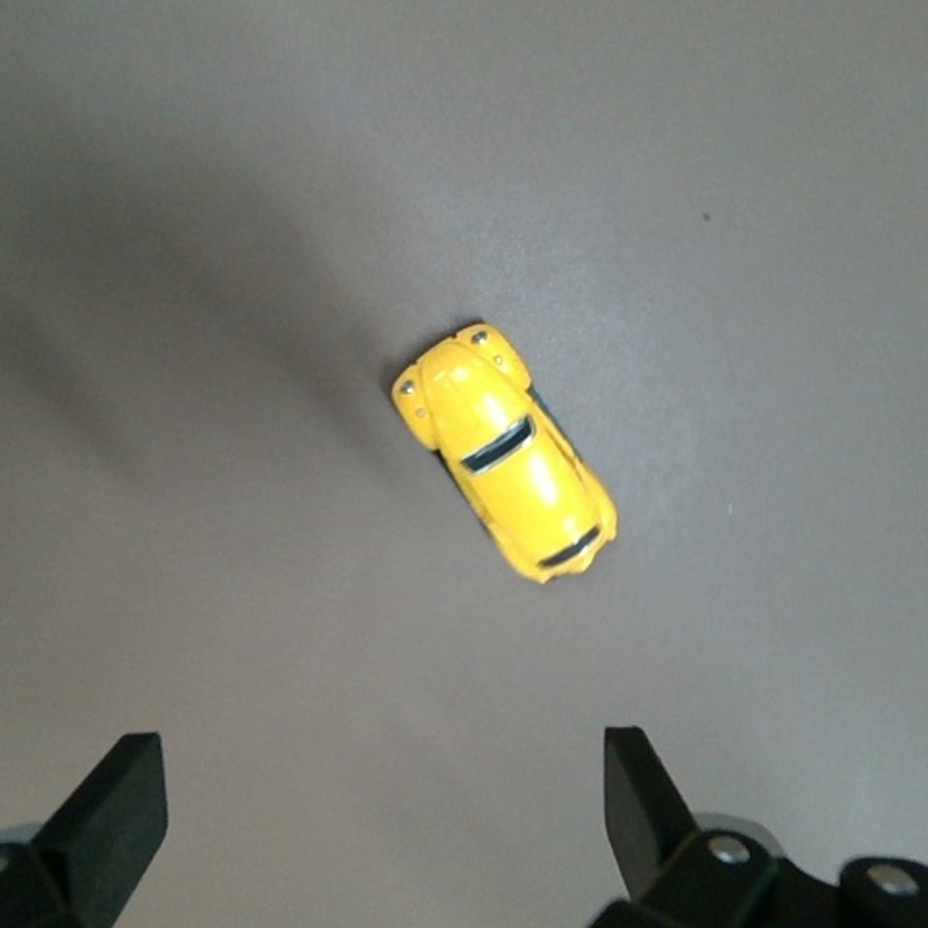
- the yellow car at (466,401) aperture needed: 4.0 cm
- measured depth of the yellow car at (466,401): 24.4 cm
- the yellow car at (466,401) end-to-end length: 9.5 cm
